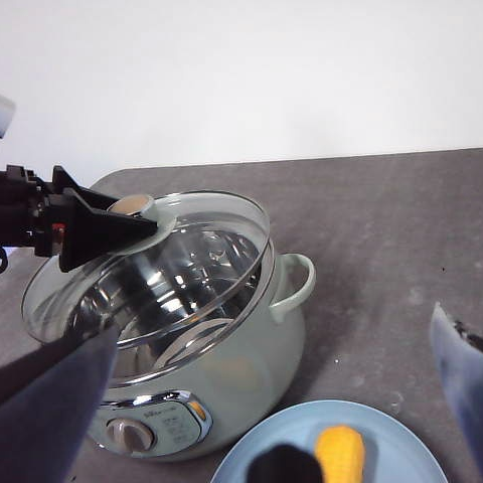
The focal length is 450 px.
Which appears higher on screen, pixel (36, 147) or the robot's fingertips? Pixel (36, 147).
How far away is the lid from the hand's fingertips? 412 mm.
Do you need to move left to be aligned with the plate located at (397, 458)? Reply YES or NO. NO.
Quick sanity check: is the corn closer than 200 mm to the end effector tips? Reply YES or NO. NO.
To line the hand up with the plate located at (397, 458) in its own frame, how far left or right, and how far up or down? Right 101 mm, down 235 mm.
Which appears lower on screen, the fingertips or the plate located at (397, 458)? The plate located at (397, 458).
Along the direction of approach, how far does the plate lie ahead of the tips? 173 mm.
